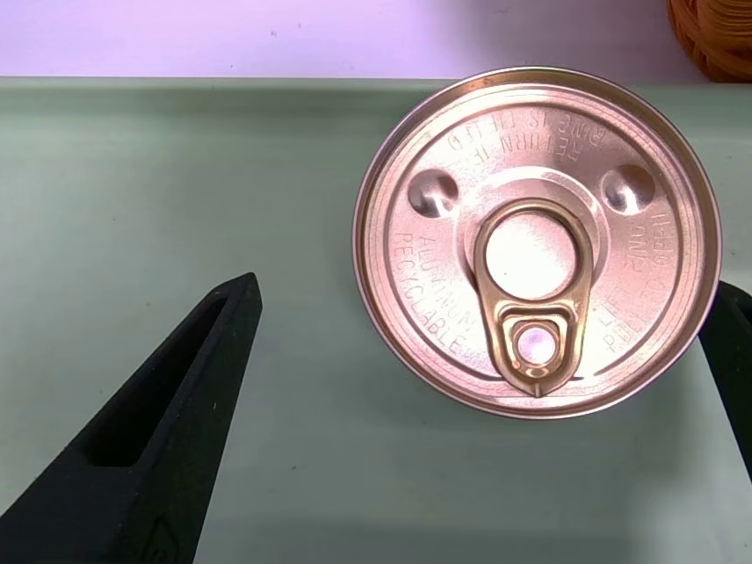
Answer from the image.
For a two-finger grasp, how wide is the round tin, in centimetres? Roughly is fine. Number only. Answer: 7
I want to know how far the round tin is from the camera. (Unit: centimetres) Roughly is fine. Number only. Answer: 11
